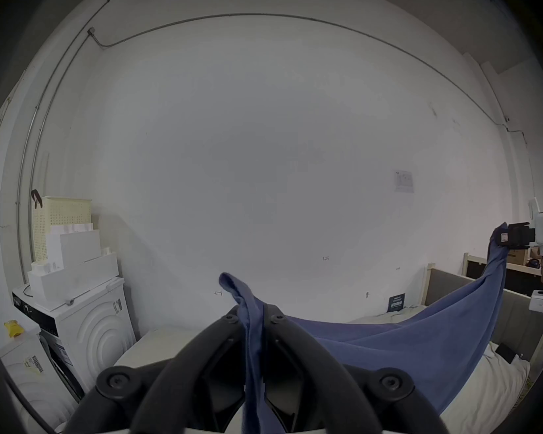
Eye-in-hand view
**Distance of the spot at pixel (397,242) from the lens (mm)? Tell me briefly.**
Estimated at 1157 mm.

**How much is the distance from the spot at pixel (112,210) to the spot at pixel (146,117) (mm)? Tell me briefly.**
My estimate is 673 mm.

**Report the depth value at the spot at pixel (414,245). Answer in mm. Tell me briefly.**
It's roughly 1177 mm from the lens.

